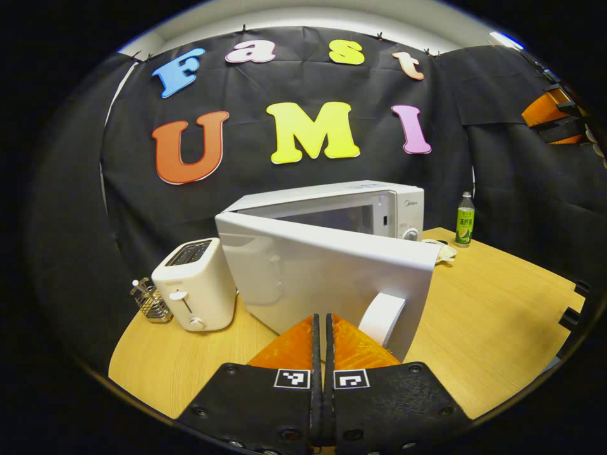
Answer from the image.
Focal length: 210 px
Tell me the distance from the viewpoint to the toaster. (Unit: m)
around 0.290 m
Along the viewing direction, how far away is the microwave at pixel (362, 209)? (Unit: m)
around 0.393 m
